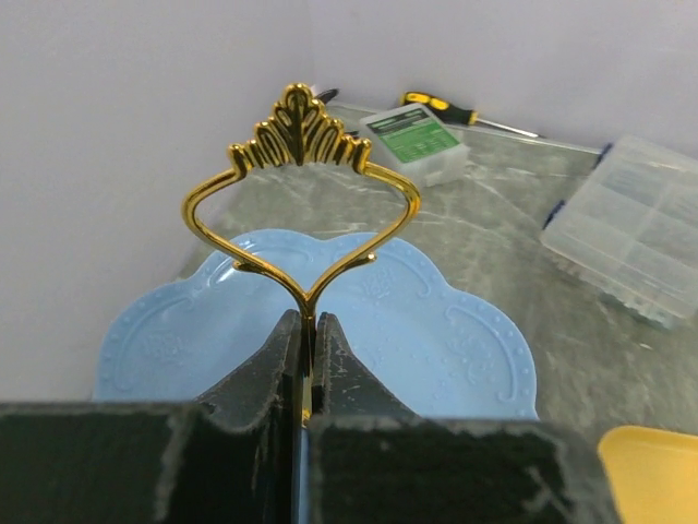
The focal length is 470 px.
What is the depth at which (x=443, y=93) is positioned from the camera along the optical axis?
64.3cm

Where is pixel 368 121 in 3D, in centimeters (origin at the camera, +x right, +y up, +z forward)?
(2.2, 16.2, 54.7)

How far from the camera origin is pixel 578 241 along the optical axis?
43.2cm

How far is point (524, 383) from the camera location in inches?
6.40

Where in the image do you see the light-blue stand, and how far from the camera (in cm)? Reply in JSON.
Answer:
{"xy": [441, 337], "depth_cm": 17.9}

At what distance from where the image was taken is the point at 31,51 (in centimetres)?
27.3

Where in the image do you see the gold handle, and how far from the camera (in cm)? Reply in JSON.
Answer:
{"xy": [298, 133], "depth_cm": 10.3}

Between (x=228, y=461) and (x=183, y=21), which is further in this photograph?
(x=183, y=21)

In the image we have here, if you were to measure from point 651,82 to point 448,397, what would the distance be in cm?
55.6

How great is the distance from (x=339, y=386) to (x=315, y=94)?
659mm

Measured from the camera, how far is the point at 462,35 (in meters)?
0.579

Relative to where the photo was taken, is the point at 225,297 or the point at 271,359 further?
the point at 225,297

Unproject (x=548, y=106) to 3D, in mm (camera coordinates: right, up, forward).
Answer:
(254, 199, 610)

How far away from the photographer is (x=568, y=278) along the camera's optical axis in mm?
456

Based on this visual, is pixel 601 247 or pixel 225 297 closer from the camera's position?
pixel 225 297

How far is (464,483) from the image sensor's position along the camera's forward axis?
31 mm

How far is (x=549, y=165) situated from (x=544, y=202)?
66 millimetres

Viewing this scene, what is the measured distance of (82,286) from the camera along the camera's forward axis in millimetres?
350

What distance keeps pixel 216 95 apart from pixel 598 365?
1.409ft
